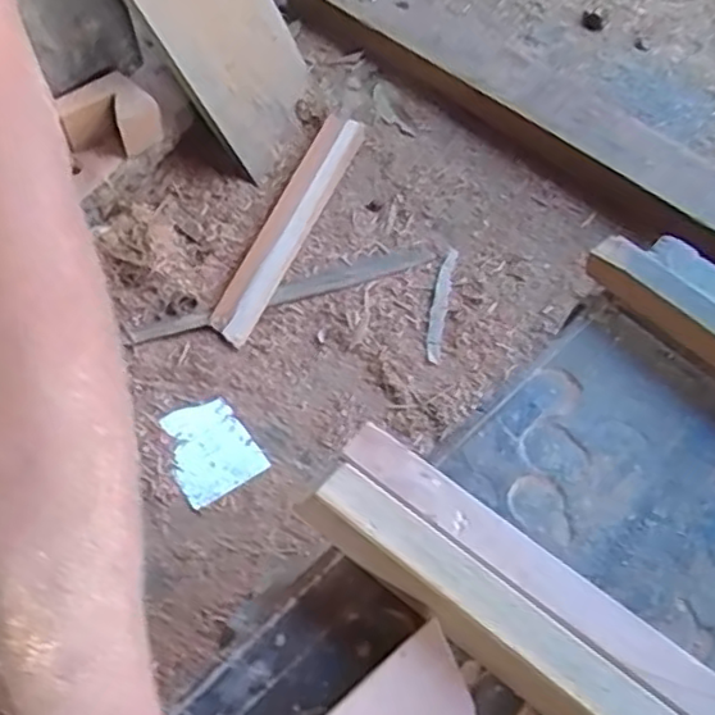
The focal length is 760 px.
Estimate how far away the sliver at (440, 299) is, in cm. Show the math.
Edges: (450, 248), (429, 363)
Real size ≈ 17.0 cm
Apparent size = √((450 − 429)² + (363 − 248)²) = 117 px
Depth = focal length × real size ÷ apparent size = 760 × 17.0 ÷ 117 = 110.4 cm
